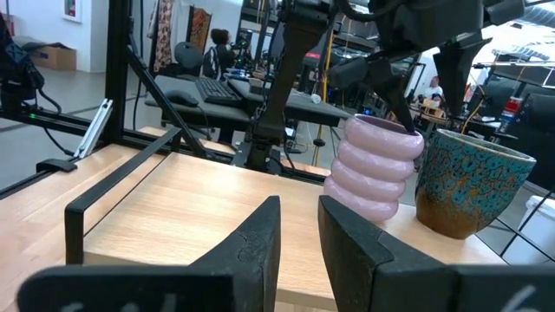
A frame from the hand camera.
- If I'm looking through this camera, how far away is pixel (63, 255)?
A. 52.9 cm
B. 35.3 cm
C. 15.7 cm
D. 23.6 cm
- B
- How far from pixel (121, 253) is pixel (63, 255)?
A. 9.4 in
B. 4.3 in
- A
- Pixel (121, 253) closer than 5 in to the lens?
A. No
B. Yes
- A
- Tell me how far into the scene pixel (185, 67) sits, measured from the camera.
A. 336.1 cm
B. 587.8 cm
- A
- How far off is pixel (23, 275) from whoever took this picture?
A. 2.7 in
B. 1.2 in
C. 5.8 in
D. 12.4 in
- D
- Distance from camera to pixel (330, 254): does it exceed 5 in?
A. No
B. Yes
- A
